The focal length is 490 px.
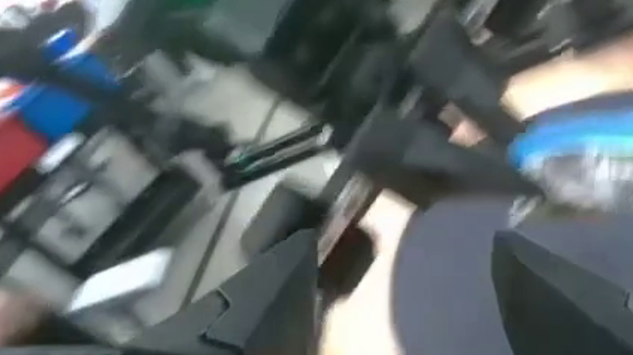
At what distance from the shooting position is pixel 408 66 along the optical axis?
0.633 feet

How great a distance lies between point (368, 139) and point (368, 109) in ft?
0.067

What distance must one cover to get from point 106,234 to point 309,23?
3.020 meters

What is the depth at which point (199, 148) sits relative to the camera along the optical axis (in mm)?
797

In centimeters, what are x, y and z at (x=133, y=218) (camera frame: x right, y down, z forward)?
(-104.6, 23.4, 289.2)

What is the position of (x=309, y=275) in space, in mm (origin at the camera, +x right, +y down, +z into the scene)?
(-1, 19, 93)

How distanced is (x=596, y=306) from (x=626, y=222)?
0.383m

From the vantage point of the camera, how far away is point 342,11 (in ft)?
0.646

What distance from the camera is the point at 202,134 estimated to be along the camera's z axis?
31.12 inches

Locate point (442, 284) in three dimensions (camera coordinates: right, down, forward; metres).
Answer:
(0.121, 0.101, 0.452)

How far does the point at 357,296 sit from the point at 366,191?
0.322m

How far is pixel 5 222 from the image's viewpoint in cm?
257.4

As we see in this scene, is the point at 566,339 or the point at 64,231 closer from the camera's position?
the point at 566,339

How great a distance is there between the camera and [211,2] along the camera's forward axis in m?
0.212

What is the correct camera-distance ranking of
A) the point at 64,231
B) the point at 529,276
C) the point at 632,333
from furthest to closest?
the point at 64,231
the point at 529,276
the point at 632,333

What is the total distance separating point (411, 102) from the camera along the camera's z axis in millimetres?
194

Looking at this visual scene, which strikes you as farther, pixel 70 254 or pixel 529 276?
pixel 70 254

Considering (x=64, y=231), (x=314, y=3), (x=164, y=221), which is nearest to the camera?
(x=314, y=3)

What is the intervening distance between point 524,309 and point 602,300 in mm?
19

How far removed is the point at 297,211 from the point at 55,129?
2.512 m

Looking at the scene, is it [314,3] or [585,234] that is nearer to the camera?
[314,3]

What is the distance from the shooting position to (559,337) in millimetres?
74

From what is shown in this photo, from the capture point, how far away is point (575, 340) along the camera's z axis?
2.74 inches
